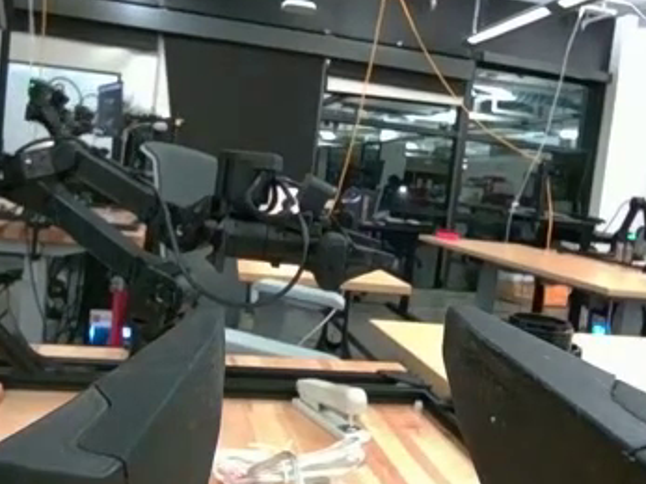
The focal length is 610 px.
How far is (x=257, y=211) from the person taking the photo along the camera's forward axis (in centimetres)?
72.1

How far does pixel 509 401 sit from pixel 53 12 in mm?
4458

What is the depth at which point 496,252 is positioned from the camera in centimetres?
341.8

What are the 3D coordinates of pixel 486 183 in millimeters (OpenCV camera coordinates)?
(1307, -474, 4936)

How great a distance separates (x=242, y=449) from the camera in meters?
0.617

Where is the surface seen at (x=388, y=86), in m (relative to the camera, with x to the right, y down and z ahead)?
(0.491, -1.187, 4.639)

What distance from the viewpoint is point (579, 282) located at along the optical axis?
2596 mm

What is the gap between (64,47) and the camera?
12.761 feet

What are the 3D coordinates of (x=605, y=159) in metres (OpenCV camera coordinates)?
(2.258, -0.666, 4.943)

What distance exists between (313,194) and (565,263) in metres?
2.783

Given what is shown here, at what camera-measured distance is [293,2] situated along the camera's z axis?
3889 mm

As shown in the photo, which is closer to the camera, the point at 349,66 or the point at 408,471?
the point at 408,471

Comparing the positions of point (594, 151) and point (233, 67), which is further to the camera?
point (594, 151)

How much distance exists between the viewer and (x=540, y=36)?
4.923 meters

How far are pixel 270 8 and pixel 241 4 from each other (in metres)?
0.215

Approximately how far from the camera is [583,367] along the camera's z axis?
3.28 inches

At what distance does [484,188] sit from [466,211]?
0.789 feet

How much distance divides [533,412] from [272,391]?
2.354 feet

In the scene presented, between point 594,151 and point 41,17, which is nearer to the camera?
point 41,17

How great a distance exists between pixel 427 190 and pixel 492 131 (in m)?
0.725

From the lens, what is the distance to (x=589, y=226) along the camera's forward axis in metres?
3.881

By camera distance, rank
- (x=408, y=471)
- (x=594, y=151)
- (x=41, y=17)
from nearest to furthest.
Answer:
(x=408, y=471) < (x=41, y=17) < (x=594, y=151)

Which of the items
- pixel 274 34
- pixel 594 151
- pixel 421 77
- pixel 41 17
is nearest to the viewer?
pixel 41 17
